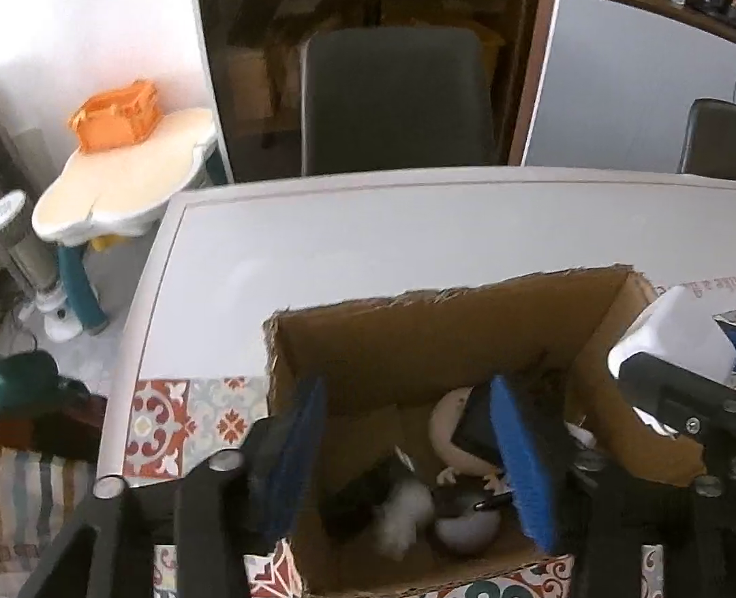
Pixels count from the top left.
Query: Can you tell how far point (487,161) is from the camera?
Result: 829 mm
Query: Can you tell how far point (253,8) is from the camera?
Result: 849 mm
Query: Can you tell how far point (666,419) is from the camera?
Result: 97 mm
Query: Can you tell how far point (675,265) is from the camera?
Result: 431 mm
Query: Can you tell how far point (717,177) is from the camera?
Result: 572 mm
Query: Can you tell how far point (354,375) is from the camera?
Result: 275 mm
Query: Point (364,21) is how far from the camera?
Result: 881 mm
